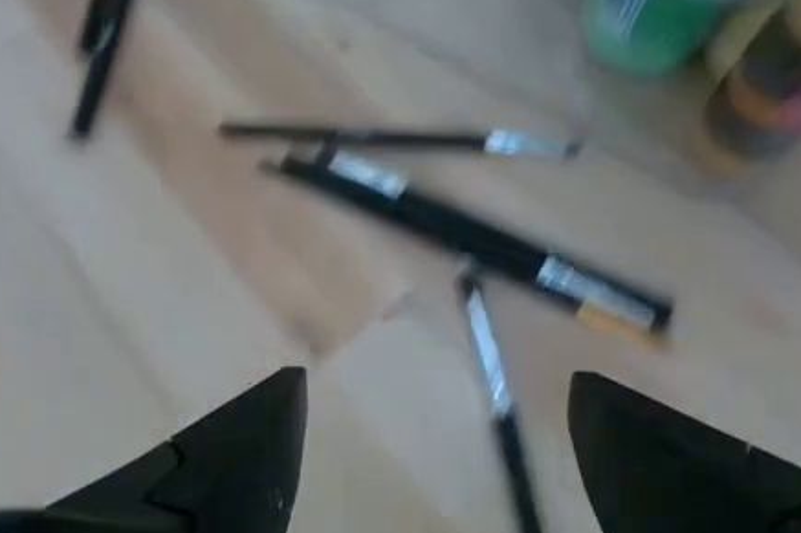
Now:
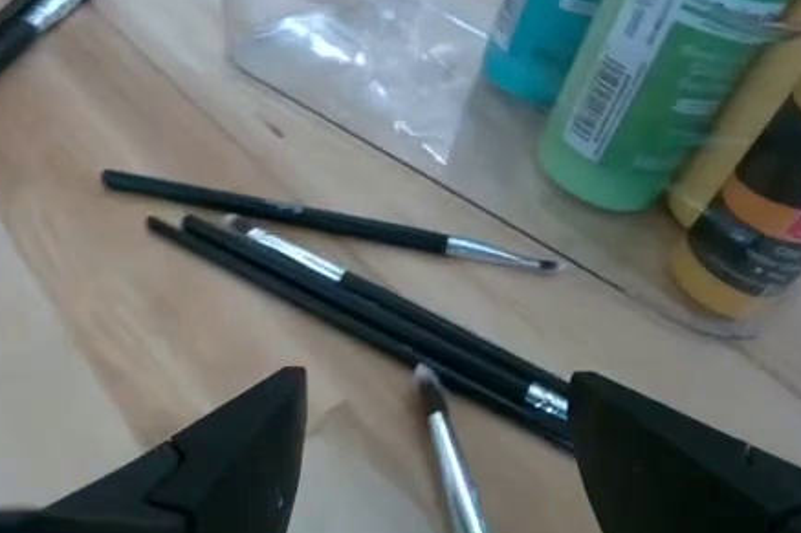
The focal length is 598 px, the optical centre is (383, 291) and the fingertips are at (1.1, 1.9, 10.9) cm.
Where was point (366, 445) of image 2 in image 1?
[424, 318]
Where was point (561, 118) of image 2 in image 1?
out of view
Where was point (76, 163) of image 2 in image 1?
[200, 112]
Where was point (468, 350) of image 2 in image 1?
[499, 243]
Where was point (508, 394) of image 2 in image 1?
[527, 272]
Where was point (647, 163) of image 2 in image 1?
[676, 32]
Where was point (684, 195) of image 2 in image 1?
[720, 47]
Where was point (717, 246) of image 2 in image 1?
[721, 123]
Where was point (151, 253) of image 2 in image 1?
[266, 191]
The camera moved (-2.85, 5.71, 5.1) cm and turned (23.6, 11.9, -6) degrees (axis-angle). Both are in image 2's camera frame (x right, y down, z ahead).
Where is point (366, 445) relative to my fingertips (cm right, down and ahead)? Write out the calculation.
Match in image 1: (424, 318)
Lens distortion: small
With the camera's turn undone = (424, 318) rotated by (-23.6, -11.9, 6) degrees = (277, 585)
Parallax in y = 585 − 445 = 140 px
Pixels from centre = 585 − 291 = 294 px
Depth = (focal length × move down − pixels from centre × move ahead) ÷ parallax = (598 × 5.71 − 294 × 5.1) ÷ 140 = (3414.58 − 1499.4) ÷ 140 = 1915.18 ÷ 140 = 13.7 cm
Right of the camera = (x − centre x) × depth ÷ focal length = (366 − 383) × 13.7 ÷ 598 = -0.4 cm
Down from the camera = (y − centre y) × depth ÷ focal length = (445 − 291) × 13.7 ÷ 598 = 3.5 cm
From the fingertips = (right, down, depth) − fingertips = (-0.4, 3.5, 13.7) − (1.1, 1.9, 10.9) = (-1.5, 1.6, 2.8) cm
Would the fingertips close on that exact spot? no
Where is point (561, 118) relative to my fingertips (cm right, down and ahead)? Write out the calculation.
Match in image 1: out of view, so can't triangulate
Depth by eye ≈ 21.2 cm
Right of the camera = (x − centre x) × depth ÷ focal length = (561 − 383) × 21.2 ÷ 598 = 6.3 cm
Down from the camera = (y − centre y) × depth ÷ focal length = (118 − 291) × 21.2 ÷ 598 = -6.1 cm
From the fingertips = (right, down, depth) − fingertips = (6.3, -6.1, 21.2) − (1.1, 1.9, 10.9) = (5.2, -8.0, 10.3) cm
Would the fingertips close on that exact spot? no
